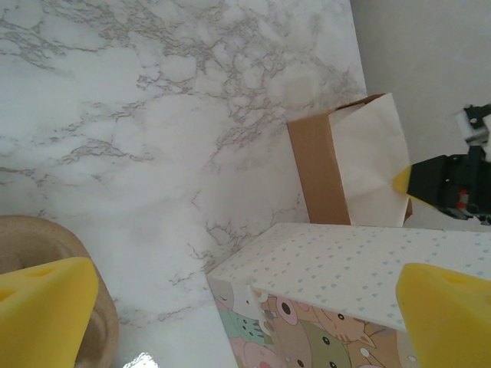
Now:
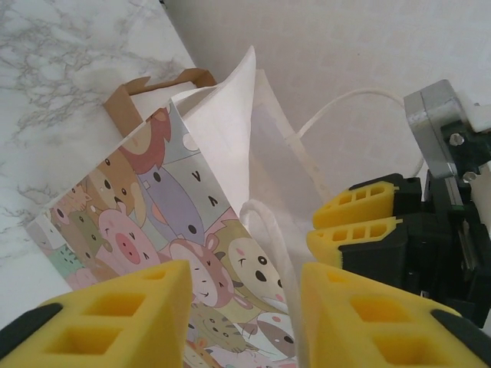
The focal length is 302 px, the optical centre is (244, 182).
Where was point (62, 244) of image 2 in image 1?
[253, 318]
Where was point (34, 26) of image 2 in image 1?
[246, 17]
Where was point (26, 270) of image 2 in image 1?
[200, 324]
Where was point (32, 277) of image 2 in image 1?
[203, 333]
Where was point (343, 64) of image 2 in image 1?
out of view
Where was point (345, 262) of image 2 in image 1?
out of view
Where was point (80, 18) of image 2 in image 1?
[283, 10]
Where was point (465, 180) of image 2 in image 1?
out of view
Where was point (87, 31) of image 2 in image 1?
[286, 26]
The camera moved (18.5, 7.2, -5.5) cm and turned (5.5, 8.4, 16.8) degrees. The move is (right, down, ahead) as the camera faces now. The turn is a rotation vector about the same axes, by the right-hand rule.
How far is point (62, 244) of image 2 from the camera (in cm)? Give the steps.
Match in image 1: (253, 318)
Lens distortion: small
Without the rotation = (253, 318) rotated by (-5.5, -8.4, -16.8) degrees = (254, 351)
Disparity in x = 254 − 62 = 192 px
Pixels from centre = 254 − 244 = 10 px
Depth = (focal length × move right − pixels from centre × move ahead) / disparity = (302 × 18.5 − 10 × (-5.5)) / 192 = (5587 − (-55)) / 192 = 5642 / 192 = 29.4 cm
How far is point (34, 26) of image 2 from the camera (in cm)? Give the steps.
Match in image 1: (246, 17)
Lens distortion: small
Without the rotation = (246, 17) rotated by (-5.5, -8.4, -16.8) degrees = (160, 62)
Disparity in x = 160 − 34 = 126 px
Pixels from centre = 160 − 244 = -84 px
Depth = (focal length × move right − pixels from centre × move ahead) / disparity = (302 × 18.5 − (-84) × (-5.5)) / 126 = (5587 − 462) / 126 = 5125 / 126 = 40.7 cm
